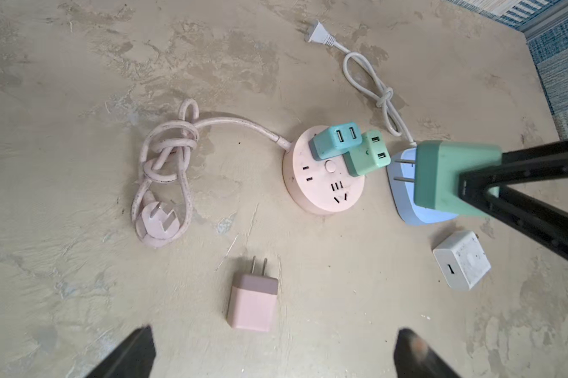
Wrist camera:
In this photo, the way the small white adapter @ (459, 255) must go, left or right, to reach the teal charger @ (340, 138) is left.
The way the teal charger must go, vertically in the frame, to land at the small white adapter is down.
